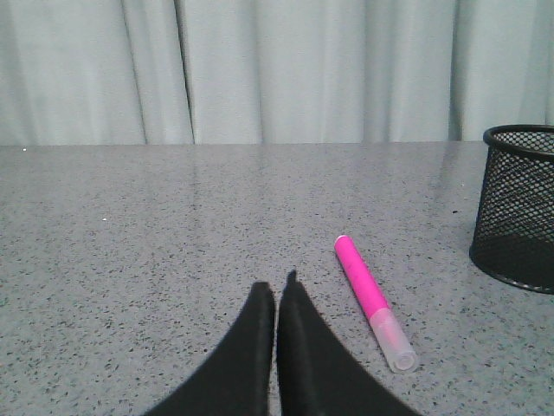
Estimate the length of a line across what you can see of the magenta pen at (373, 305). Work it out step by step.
True size: about 1.5 cm
Edges: (364, 310), (386, 298)
Apparent size = sqrt((386 - 364)^2 + (310 - 298)^2) = 25 px
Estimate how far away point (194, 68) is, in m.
0.611
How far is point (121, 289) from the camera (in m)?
0.294
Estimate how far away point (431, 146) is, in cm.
64.1
